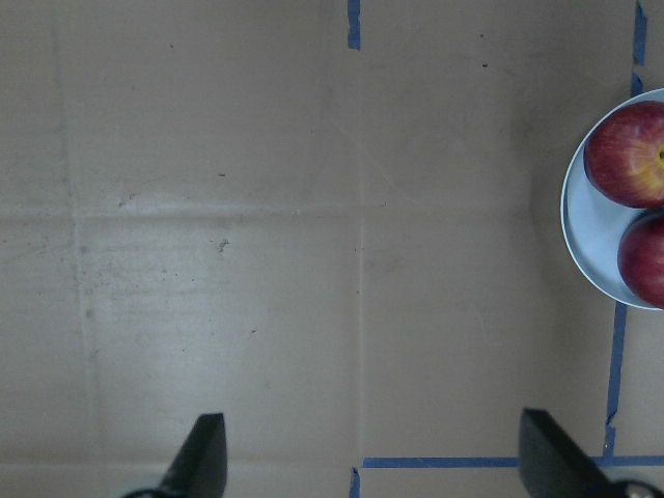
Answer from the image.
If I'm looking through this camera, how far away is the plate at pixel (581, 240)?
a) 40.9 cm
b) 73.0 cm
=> a
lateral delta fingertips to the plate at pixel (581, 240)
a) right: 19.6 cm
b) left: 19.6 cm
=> a
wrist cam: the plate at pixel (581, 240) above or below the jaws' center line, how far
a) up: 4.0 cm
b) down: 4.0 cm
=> a
